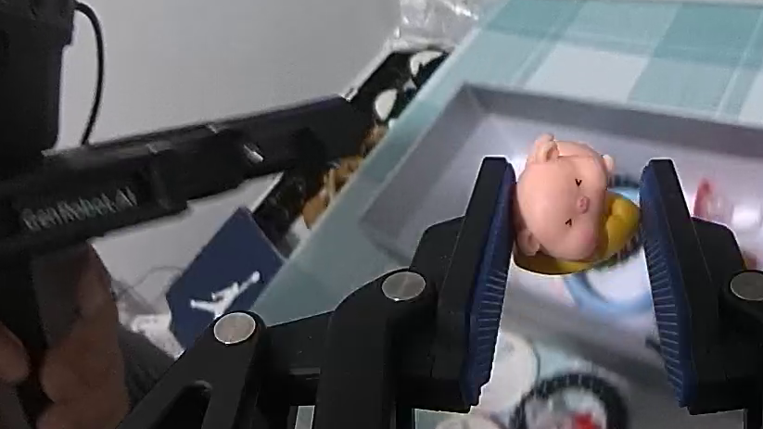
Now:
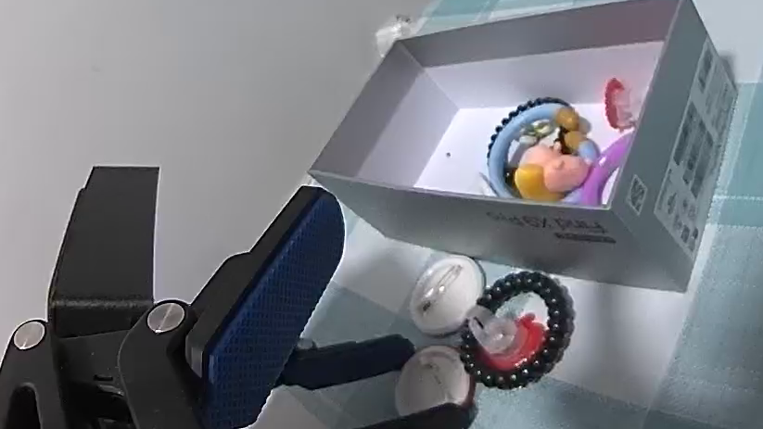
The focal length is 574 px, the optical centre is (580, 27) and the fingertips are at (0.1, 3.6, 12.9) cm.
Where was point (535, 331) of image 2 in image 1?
out of view
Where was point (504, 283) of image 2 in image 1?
[563, 377]
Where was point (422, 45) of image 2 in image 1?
[493, 96]
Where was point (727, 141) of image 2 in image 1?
out of view
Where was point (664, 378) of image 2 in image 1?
out of view
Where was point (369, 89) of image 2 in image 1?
[429, 137]
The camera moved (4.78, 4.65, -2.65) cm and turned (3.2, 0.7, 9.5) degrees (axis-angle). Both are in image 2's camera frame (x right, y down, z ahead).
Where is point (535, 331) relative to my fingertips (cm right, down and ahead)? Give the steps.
Same point in image 1: out of view, so can't triangulate
Estimated depth ≈ 20.0 cm
Right of the camera ≈ -1.8 cm
Down from the camera ≈ 11.8 cm
Offset = (right, down, depth) − fingertips = (-1.8, 11.8, 20.0) − (0.1, 3.6, 12.9) = (-1.9, 8.2, 7.1) cm
Between the fingers? no
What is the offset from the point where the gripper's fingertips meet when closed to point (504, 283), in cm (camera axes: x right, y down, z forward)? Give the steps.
Same point in image 1: (563, 377)
Lens distortion: too large to triangulate
Estimated depth ≈ 22.1 cm
Right of the camera ≈ -3.2 cm
Down from the camera ≈ 10.6 cm
Offset = (right, down, depth) − fingertips = (-3.2, 10.6, 22.1) − (0.1, 3.6, 12.9) = (-3.3, 7.0, 9.2) cm
Between the fingers? no
